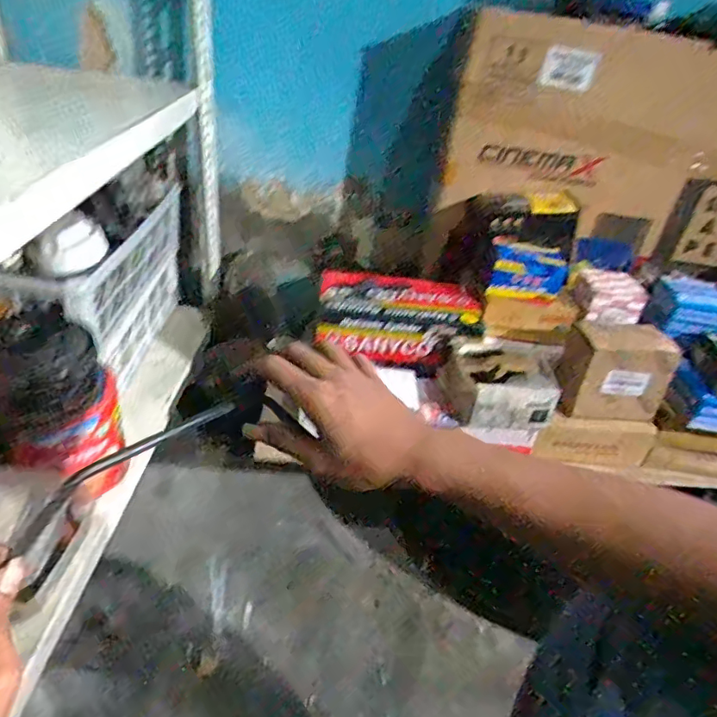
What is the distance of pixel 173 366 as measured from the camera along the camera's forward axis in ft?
3.397

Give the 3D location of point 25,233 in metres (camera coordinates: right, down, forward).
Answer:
(-0.306, -0.114, 0.495)

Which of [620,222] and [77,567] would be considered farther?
[620,222]

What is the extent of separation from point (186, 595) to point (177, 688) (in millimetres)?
127

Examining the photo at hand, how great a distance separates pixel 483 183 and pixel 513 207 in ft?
0.466

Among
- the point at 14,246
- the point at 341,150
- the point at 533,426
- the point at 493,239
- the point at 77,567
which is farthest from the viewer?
the point at 341,150

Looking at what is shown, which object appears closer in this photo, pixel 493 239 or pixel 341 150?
pixel 493 239

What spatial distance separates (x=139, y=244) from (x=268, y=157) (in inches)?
12.51

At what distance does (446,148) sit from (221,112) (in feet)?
1.436

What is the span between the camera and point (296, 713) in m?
0.719

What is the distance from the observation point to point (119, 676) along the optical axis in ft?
2.398

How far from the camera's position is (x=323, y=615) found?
2.723 ft

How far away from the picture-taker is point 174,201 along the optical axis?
103.7 centimetres

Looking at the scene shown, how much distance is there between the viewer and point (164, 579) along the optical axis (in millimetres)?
836

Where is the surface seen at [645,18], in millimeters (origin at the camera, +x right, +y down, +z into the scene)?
(411, -488, 774)

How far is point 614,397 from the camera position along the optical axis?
0.803 metres

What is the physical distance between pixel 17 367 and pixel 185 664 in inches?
18.29

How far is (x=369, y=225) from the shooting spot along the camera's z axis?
3.603 feet

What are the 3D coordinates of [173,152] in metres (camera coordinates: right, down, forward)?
(-0.354, -0.393, 1.031)

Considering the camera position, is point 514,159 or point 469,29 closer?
point 469,29

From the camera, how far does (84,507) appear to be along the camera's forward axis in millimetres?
734

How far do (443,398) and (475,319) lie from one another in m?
0.135

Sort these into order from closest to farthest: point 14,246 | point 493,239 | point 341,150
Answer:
point 14,246
point 493,239
point 341,150
